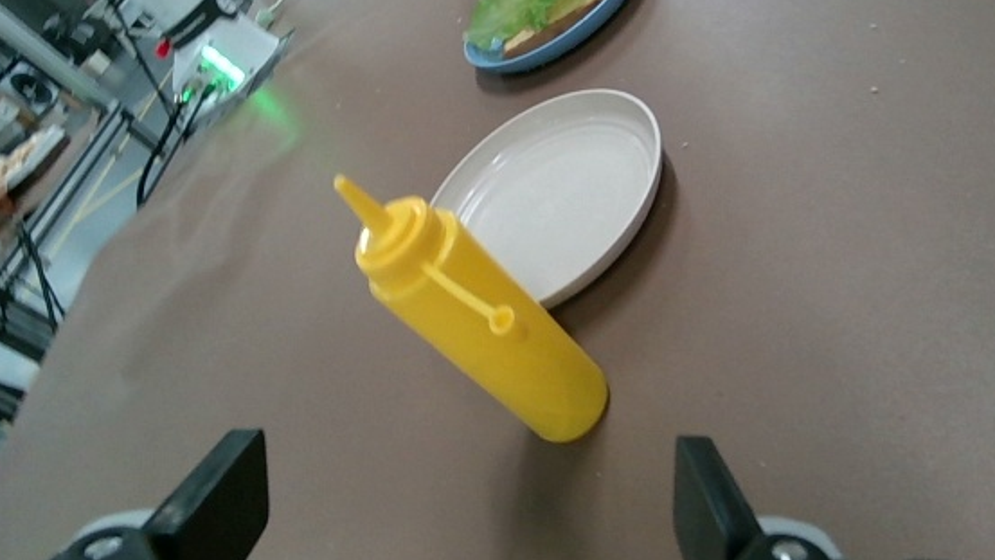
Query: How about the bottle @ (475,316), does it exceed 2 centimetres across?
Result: yes
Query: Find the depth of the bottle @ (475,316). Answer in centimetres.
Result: 29.0
